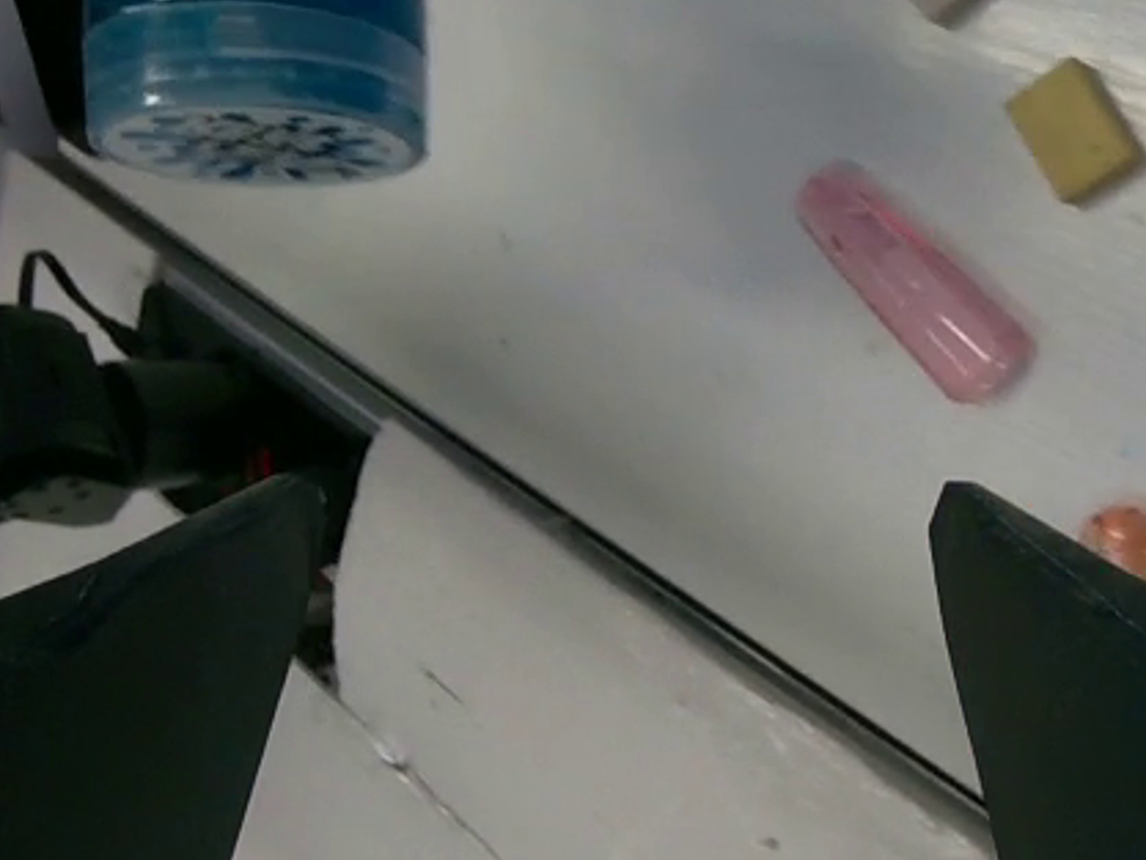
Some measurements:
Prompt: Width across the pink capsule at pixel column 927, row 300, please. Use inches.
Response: 1.0 in

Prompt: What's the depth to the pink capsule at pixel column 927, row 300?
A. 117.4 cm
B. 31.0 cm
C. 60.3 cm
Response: B

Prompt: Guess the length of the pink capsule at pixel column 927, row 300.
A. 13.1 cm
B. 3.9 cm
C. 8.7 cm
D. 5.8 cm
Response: C

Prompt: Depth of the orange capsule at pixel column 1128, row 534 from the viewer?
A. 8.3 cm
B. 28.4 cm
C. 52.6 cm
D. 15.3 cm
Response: B

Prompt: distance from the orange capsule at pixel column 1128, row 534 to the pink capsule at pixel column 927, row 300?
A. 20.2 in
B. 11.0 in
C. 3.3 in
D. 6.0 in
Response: C

